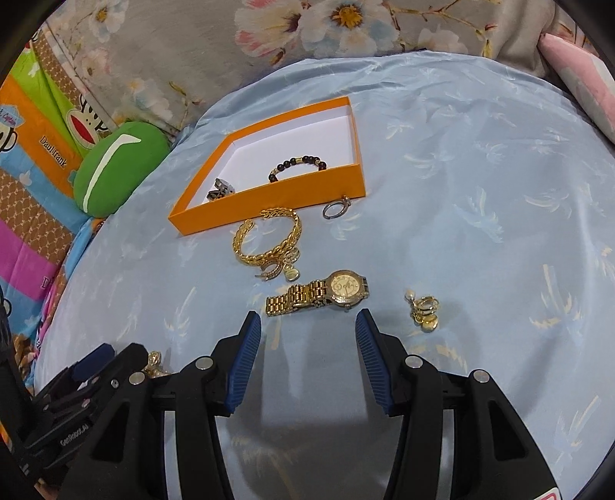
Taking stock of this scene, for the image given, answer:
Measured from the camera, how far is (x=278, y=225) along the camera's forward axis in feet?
0.653

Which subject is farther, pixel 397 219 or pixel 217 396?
pixel 397 219

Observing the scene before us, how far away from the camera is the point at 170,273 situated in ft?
0.703

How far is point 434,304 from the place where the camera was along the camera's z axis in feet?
0.368

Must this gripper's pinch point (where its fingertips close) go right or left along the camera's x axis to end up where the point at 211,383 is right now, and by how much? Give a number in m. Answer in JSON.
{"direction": "left", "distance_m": 0.034}

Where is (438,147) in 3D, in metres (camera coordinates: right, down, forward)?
(0.128, -0.110, 0.192)

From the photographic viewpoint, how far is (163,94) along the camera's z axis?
1.524ft

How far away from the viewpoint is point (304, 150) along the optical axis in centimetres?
27.2

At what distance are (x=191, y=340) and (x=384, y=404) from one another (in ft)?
0.474

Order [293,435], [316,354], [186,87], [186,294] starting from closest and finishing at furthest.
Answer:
[293,435] → [316,354] → [186,294] → [186,87]

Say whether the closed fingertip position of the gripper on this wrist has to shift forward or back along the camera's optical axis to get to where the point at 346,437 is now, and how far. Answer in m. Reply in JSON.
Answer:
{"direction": "back", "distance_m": 0.041}

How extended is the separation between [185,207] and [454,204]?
277 mm

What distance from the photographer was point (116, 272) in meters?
0.275

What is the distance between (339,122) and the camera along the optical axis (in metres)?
0.297

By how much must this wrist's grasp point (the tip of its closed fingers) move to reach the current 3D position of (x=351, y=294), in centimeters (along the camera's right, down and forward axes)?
(2.2, -1.7, 0.1)

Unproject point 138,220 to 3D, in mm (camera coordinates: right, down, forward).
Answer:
(-319, -71, 358)

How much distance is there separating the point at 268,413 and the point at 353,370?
52 millimetres

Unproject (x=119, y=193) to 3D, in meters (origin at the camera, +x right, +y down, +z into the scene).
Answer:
(-0.536, -0.184, 0.495)

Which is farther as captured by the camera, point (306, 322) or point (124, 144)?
point (124, 144)

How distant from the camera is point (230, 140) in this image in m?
0.351

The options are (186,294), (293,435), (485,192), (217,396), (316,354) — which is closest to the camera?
(217,396)

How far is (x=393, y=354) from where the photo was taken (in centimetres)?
8.2

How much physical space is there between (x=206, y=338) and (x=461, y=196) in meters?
0.216

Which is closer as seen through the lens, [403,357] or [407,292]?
[403,357]

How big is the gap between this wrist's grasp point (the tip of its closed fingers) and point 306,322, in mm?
7

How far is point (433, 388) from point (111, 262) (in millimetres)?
455

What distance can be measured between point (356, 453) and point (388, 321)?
71 millimetres
